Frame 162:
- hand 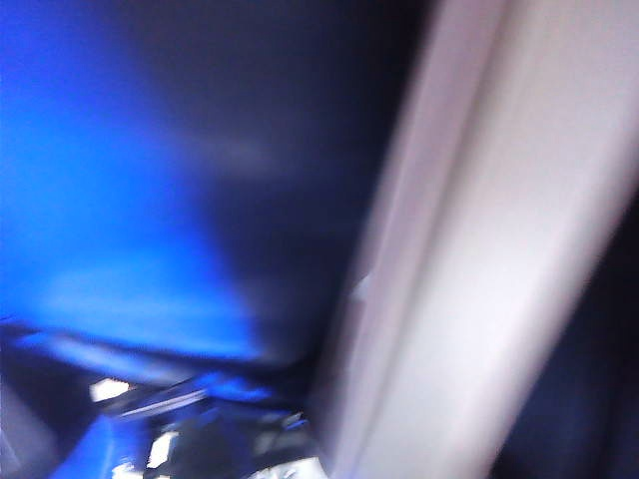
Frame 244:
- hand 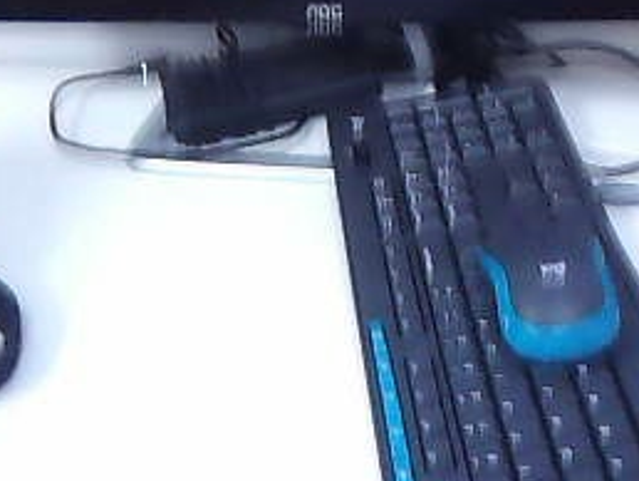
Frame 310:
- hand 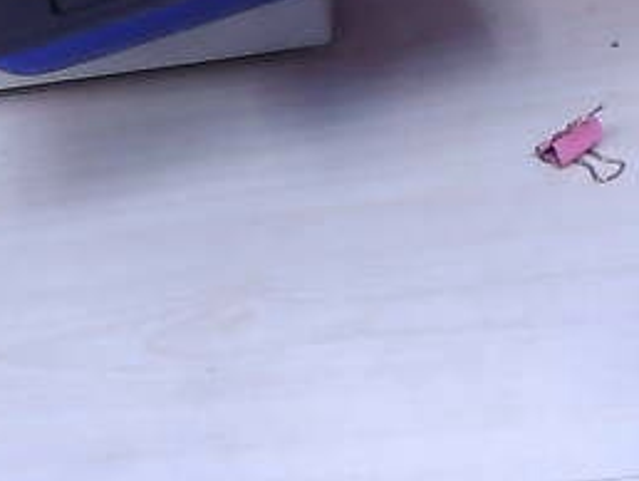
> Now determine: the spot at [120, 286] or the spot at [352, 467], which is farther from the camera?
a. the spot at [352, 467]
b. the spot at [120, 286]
b. the spot at [120, 286]
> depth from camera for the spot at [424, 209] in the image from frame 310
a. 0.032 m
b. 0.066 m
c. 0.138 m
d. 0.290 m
d. 0.290 m
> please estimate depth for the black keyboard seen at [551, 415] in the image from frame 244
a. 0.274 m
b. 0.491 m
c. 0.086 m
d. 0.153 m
b. 0.491 m
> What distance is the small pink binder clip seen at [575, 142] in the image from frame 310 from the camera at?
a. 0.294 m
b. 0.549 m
a. 0.294 m
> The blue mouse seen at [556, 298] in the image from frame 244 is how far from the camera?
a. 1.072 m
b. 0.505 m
b. 0.505 m
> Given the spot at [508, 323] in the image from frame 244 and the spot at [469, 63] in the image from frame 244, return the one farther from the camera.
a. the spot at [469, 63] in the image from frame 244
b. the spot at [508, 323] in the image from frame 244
a. the spot at [469, 63] in the image from frame 244
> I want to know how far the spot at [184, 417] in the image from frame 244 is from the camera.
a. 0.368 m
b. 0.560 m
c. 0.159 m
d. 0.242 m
b. 0.560 m
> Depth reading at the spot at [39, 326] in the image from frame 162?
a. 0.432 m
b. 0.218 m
b. 0.218 m
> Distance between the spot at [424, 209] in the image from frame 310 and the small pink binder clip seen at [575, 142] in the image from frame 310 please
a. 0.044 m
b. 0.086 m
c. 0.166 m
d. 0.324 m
a. 0.044 m
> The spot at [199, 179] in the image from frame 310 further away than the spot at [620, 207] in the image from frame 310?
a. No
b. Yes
b. Yes
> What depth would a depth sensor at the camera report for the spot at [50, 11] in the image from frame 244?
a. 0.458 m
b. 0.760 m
b. 0.760 m
